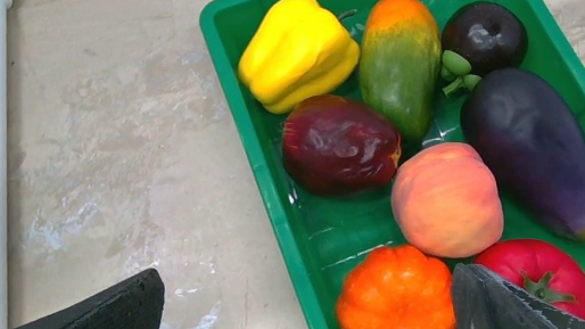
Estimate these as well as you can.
If this photo were rotated 90 degrees clockwise, would the red tomato at (526, 261) be above or below the yellow pepper at (302, 54)?
1. above
2. below
2
Placing cropped thumbnails of the yellow pepper at (302, 54) and the peach side by side in their original left-to-right order, which would be at the left end, the yellow pepper at (302, 54) or the peach?
1. the peach
2. the yellow pepper
2
If the gripper was sweeping rightward in the camera view to line up with the peach and stopped now, which describes its error, overshot or stopped short?
1. overshot
2. stopped short
2
If the photo were a map with north at the top, would the red tomato at (526, 261) be north of the peach?
1. no
2. yes
1
Say someone nudges the red tomato at (526, 261) straight away from the middle of the picture. Would it slide left or right?
1. left
2. right
2
